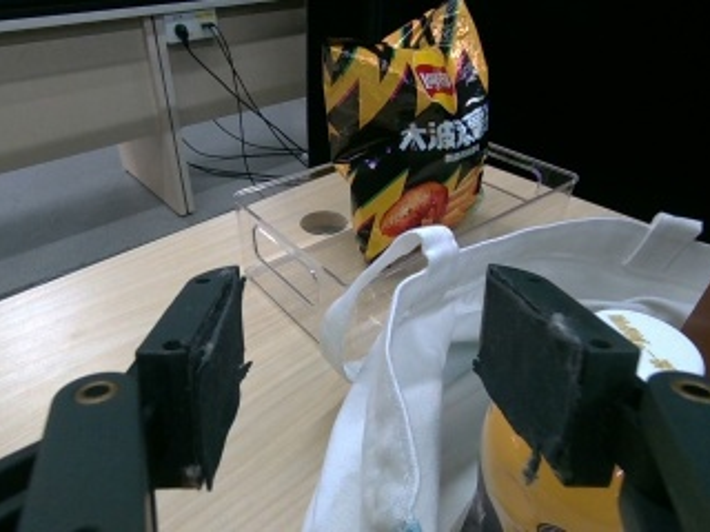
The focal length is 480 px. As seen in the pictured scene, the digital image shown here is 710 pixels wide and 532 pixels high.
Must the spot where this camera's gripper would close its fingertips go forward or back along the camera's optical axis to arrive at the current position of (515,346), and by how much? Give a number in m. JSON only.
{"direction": "back", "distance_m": 0.021}

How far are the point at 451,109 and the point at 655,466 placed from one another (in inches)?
13.44

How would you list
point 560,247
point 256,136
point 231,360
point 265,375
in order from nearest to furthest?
point 231,360 < point 560,247 < point 265,375 < point 256,136

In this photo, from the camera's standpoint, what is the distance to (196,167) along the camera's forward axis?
2.055 meters

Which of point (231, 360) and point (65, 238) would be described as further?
point (65, 238)

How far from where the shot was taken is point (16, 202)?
5.889 ft

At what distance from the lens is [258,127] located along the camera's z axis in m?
2.337

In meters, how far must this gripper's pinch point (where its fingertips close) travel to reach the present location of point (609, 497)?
0.081

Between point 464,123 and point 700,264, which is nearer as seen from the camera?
point 700,264

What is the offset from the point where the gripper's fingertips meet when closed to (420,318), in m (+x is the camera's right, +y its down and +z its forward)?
(0.029, 0.017, 0.119)

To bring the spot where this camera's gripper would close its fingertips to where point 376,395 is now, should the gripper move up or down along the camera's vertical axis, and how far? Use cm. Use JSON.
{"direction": "down", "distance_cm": 3.9}

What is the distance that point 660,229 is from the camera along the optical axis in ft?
0.972

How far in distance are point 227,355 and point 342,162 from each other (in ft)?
1.140

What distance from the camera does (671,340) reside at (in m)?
0.133

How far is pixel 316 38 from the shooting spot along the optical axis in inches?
52.46

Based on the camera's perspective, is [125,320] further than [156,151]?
No

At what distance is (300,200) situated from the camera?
45.1 cm

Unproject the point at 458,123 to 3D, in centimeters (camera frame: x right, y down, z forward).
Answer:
(7.9, -11.1, 37.8)

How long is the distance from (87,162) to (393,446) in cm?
235.4

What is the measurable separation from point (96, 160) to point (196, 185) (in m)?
0.588

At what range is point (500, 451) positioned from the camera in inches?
6.22

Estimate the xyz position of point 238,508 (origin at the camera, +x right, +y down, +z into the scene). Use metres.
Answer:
(-0.063, 0.132, 0.257)

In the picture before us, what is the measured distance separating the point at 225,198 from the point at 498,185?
1.453 m

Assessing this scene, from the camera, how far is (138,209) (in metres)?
1.786

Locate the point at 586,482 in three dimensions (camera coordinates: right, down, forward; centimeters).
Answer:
(3.7, 3.4, 7.8)

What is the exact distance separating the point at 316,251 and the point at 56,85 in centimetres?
123.2

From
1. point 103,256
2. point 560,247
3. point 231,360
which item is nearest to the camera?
point 231,360
